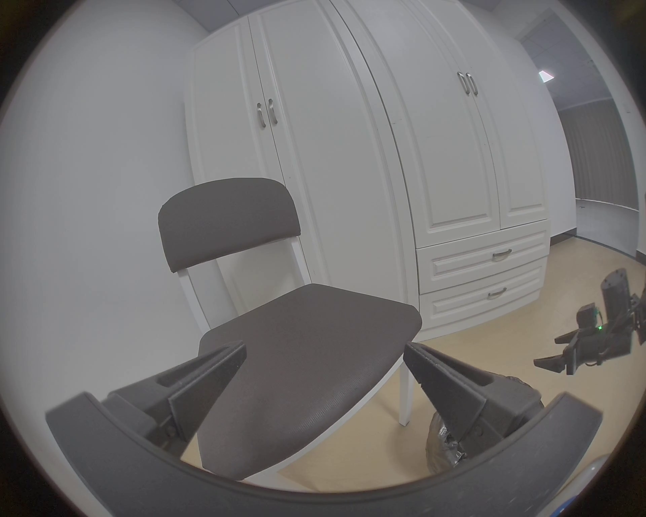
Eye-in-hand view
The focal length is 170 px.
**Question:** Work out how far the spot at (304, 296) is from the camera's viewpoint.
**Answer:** 45.7 cm.

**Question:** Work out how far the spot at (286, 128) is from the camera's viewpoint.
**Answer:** 51.5 cm.

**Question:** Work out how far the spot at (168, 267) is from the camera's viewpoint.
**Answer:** 62.3 cm.

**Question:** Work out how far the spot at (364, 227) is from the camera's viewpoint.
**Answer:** 58.1 cm.

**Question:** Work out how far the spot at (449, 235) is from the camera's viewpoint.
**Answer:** 54.4 cm.

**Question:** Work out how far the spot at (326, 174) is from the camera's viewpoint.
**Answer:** 54.8 cm.

